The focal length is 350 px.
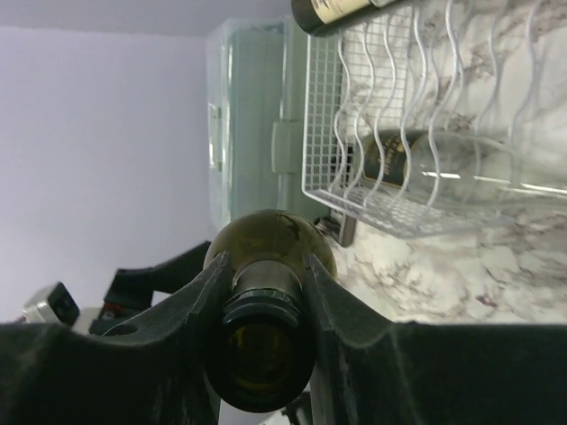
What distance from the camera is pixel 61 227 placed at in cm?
74.7

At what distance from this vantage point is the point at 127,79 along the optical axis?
77.9 cm

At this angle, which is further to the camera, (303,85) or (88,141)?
(88,141)

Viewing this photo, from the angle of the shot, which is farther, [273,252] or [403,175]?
[403,175]

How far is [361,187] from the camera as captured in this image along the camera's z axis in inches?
17.87

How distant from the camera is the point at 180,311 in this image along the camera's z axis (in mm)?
86

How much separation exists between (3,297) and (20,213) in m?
0.17

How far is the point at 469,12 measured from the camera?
0.38 metres

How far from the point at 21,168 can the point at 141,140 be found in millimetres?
242

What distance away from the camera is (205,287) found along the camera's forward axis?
103 millimetres

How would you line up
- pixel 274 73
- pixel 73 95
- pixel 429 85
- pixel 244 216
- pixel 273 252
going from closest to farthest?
1. pixel 273 252
2. pixel 244 216
3. pixel 429 85
4. pixel 274 73
5. pixel 73 95

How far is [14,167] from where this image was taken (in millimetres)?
716

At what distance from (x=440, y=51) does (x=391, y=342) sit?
1.570 feet

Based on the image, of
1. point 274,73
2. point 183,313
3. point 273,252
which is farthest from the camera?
point 274,73

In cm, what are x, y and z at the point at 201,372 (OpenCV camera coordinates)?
(-2.1, 4.0, 8.8)

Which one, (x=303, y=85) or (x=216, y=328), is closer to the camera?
(x=216, y=328)

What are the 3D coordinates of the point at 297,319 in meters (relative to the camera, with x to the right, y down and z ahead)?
(0.004, 0.028, 0.092)

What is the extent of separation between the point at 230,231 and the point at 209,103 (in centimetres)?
59.9

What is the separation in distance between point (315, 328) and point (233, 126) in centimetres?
54.4

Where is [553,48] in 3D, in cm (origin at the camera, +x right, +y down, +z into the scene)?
(24.1, -14.7, 31.2)

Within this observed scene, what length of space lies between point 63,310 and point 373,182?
0.35 m

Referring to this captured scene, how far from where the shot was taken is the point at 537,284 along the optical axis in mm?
340

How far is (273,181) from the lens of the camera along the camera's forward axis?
646 mm
